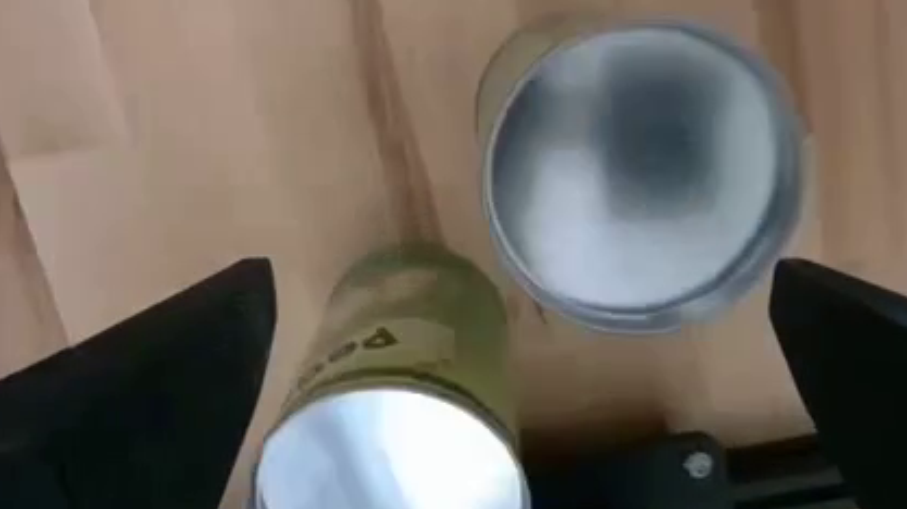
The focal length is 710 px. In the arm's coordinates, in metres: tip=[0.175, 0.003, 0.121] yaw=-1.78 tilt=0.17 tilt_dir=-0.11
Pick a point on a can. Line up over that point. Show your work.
Can: at (638, 125)
Going straight down, the gripper lands at: (525, 229)
Error right in the image ≈ 0.020 m
Error up in the image ≈ 0.021 m
Image right, in the arm's axes = (cos(yaw), sin(yaw)) = (cos(-1.78), sin(-1.78)) = (-0.208, -0.978)
Image up, in the arm's axes = (-sin(yaw), cos(yaw)) = (0.978, -0.208)
Move = error right × image right + error up × image up = 0.020 × (-0.208, -0.978) + 0.021 × (0.978, -0.208) = (0.016, -0.024) m
Target = tip + move = (0.175, 0.003) + (0.016, -0.024) = (0.191, -0.021) m
Distance to move = √(0.016² + (-0.024)²) = 0.029 m
Lined up already (within 0.02 m)? 0.029 ≥ 0.02, so no
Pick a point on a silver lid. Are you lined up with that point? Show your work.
Silver lid: at (388, 473)
Going straight down, the gripper lands at: (525, 229)
Error right in the image ≈ -0.030 m
Error up in the image ≈ -0.058 m
Image right, in the arm's axes = (cos(yaw), sin(yaw)) = (cos(-1.78), sin(-1.78)) = (-0.208, -0.978)
Image up, in the arm's axes = (-sin(yaw), cos(yaw)) = (0.978, -0.208)
Move = error right × image right + error up × image up = -0.030 × (-0.208, -0.978) + (-0.058) × (0.978, -0.208) = (-0.050, 0.041) m
Target = tip + move = (0.175, 0.003) + (-0.050, 0.041) = (0.125, 0.044) m
Distance to move = √((-0.050)² + 0.041²) = 0.065 m
Lined up (within 0.02 m)? 0.065 ≥ 0.02, so no
